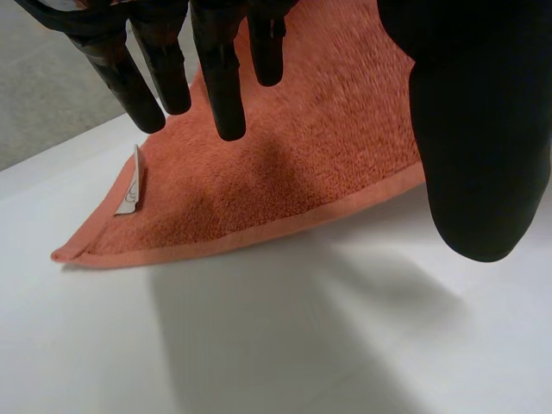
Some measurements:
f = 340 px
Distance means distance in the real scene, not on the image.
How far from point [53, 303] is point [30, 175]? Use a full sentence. The distance from point [30, 175] to point [53, 303] is 31.2 cm.
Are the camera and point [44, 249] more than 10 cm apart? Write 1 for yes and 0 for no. 1
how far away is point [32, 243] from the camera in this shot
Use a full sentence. The camera is separated from point [32, 243] by 25.4 cm.
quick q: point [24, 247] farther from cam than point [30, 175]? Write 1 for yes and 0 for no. 0
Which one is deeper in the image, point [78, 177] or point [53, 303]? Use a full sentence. Comparing point [53, 303] with point [78, 177], the object at greater depth is point [78, 177].
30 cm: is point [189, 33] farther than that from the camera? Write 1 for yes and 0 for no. 1
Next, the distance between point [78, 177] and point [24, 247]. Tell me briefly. Straight-line distance, point [78, 177] to point [24, 247]: 11.3 cm.
